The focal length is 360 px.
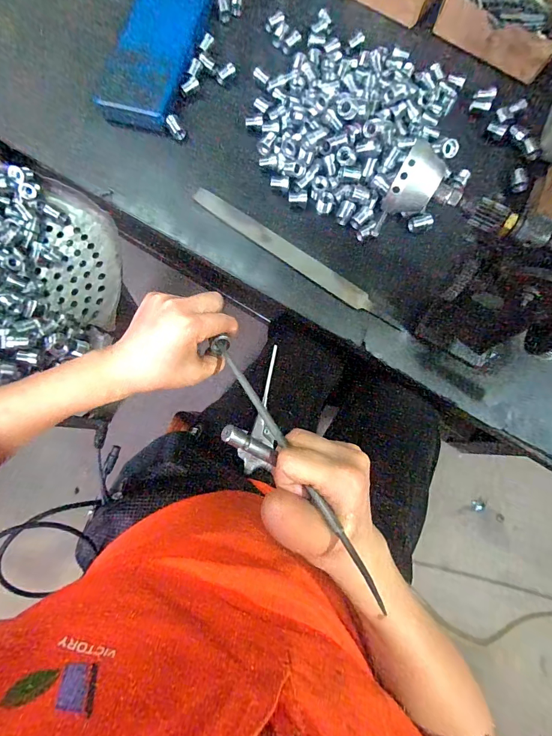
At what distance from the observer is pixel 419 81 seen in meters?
0.477

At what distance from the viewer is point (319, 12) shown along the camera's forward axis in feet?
1.646

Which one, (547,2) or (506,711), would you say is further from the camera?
(506,711)

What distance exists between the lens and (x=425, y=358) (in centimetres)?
42.5

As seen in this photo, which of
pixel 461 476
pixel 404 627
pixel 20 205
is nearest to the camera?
pixel 404 627

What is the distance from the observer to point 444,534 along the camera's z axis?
0.944 m

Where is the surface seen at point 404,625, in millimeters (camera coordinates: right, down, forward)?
(96, 193, 283)

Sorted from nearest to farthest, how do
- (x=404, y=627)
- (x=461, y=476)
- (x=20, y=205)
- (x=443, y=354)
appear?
(x=404, y=627) < (x=443, y=354) < (x=20, y=205) < (x=461, y=476)

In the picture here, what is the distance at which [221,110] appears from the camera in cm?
46.5

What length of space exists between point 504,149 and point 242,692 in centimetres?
61.8

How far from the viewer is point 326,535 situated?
225mm

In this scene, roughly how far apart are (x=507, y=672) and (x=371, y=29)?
138.5cm

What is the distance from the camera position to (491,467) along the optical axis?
0.953 m

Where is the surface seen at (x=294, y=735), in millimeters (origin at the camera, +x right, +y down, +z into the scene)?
(9, 186, 191)

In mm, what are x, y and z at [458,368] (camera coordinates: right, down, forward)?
(208, -1, 420)

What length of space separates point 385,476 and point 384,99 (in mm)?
476

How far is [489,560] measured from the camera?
0.940 metres

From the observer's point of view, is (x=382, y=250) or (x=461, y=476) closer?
(x=382, y=250)

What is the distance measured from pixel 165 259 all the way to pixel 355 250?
24.0 cm

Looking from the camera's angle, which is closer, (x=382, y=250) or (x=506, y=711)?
(x=382, y=250)

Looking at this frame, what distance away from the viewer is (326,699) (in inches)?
8.79

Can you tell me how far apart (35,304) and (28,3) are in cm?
44.7

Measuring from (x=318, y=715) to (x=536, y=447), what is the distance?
35.4 centimetres
